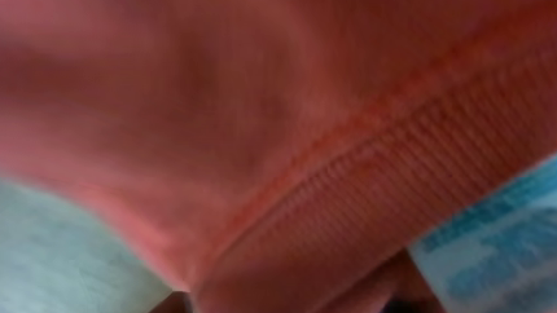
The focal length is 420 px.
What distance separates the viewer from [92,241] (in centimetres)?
17.9

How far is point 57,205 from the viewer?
0.586ft

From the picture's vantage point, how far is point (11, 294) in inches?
8.32

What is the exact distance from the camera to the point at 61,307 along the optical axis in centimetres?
20.2

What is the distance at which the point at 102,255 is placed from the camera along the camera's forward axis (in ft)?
0.591

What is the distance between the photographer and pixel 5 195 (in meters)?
0.187

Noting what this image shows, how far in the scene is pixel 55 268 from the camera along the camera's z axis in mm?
193
